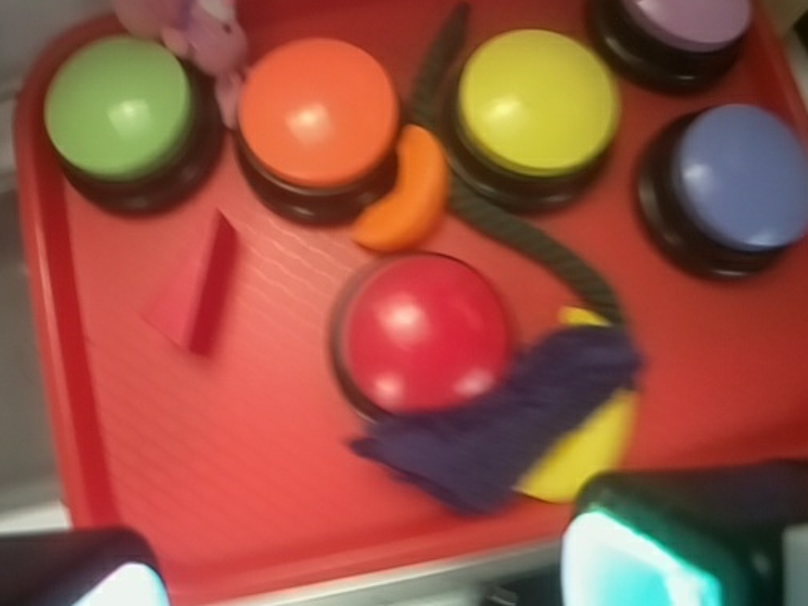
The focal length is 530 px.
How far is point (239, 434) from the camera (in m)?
0.25
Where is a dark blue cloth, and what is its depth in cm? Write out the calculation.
Pixel: (466, 454)
Opposite edges: (404, 481), (639, 363)
Size in pixels = √((639 − 404)² + (481 − 363)²) = 263 px
Real size ≈ 11.1 cm
Depth = focal length × real size / size in pixels = 530 × 11.1 / 263 = 22.4 cm
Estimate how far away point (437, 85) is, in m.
0.26
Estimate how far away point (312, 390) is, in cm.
25.5
